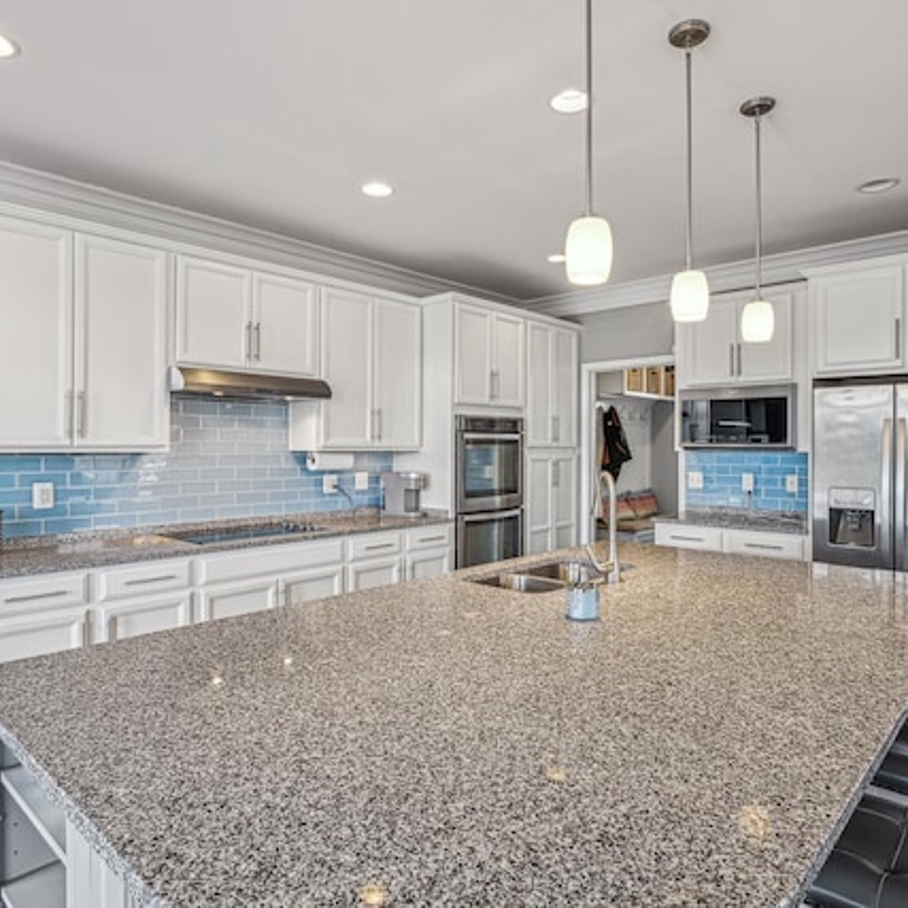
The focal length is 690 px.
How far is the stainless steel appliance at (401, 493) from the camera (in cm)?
433.6
